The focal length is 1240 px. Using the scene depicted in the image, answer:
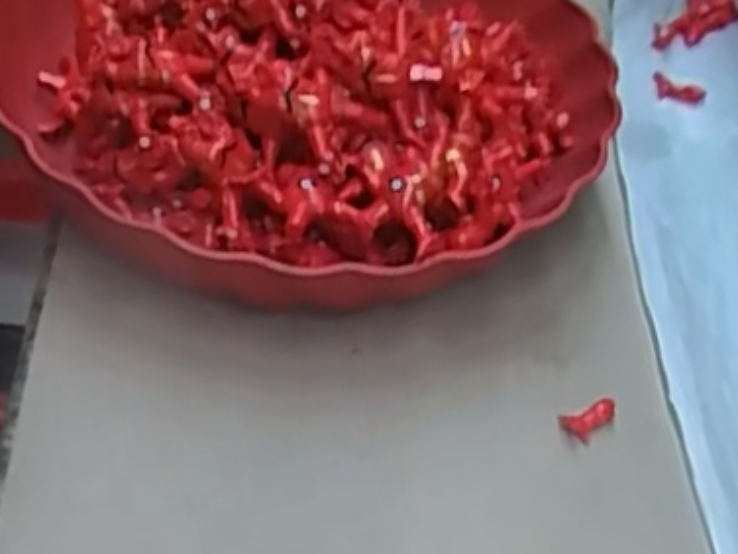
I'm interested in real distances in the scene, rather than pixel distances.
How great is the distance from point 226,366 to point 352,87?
0.339 ft

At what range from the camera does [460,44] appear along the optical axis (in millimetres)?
445

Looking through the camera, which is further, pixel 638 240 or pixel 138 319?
pixel 638 240

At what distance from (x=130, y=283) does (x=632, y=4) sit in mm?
266

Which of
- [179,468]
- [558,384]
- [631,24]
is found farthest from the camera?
[631,24]

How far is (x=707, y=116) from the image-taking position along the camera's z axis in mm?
527

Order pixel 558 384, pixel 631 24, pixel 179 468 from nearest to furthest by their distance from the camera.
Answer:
pixel 179 468, pixel 558 384, pixel 631 24

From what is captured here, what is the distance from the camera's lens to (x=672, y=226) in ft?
1.57

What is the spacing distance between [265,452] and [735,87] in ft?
0.88

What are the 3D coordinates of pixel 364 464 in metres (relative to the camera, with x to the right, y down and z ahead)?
(-0.002, 0.060, 0.400)

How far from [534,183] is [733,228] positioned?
0.08 metres

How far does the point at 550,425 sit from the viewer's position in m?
0.42

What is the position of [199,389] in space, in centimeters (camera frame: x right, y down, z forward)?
(-5.7, 3.8, 41.2)

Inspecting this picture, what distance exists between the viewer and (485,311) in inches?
17.93

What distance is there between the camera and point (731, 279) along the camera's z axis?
465 mm

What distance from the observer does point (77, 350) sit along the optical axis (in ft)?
1.37

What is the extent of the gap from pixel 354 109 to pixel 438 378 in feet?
0.32

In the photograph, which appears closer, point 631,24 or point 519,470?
point 519,470

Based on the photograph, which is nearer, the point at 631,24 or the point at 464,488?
the point at 464,488

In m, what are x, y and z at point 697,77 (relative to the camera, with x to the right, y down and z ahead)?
(0.140, -0.085, 0.541)

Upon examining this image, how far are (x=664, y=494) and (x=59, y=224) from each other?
0.23 m

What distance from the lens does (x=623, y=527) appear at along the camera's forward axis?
1.310 feet

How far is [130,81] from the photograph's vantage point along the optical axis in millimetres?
423
